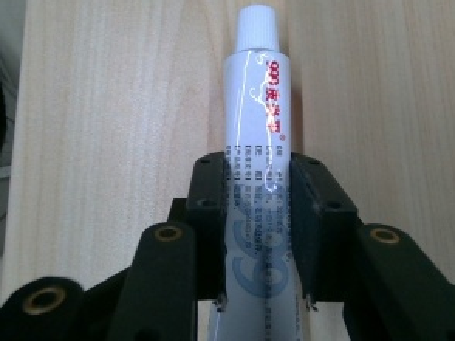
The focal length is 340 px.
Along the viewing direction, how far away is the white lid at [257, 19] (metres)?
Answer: 0.093
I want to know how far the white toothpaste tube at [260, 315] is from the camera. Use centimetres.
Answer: 7.5
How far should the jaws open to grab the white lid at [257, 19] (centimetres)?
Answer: 1.1
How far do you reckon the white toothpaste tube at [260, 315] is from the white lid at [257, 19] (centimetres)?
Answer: 7.5
